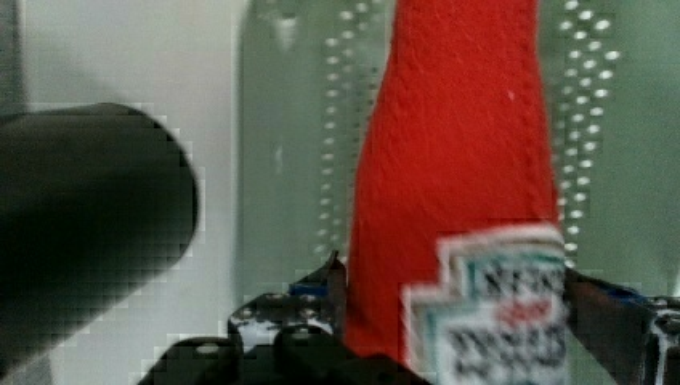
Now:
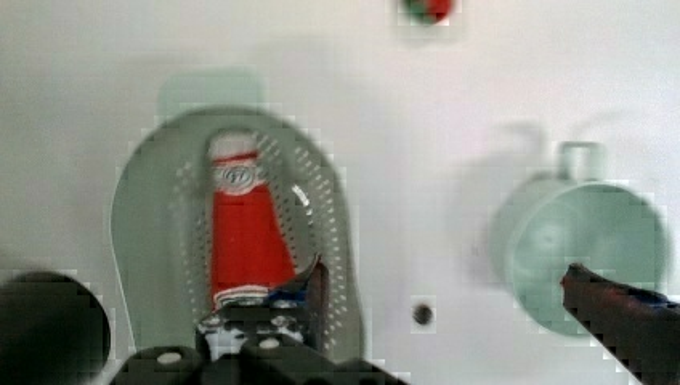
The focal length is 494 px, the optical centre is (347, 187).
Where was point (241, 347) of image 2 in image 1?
on the gripper
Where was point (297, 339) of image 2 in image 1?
on the gripper
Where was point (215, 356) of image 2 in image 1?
on the gripper
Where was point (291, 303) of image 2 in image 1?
on the gripper
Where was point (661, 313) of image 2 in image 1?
on the gripper
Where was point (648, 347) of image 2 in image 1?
on the gripper
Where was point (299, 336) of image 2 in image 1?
on the gripper
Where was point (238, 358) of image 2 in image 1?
on the gripper
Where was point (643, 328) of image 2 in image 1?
on the gripper
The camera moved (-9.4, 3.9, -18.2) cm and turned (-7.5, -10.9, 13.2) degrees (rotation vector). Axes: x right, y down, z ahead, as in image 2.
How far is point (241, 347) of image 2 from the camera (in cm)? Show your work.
Same point in image 1: it moves with the camera, so can't triangulate
Depth by eye: about 10.4 cm
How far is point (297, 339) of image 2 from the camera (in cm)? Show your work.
Same point in image 1: it moves with the camera, so can't triangulate
Depth by eye: about 10.6 cm
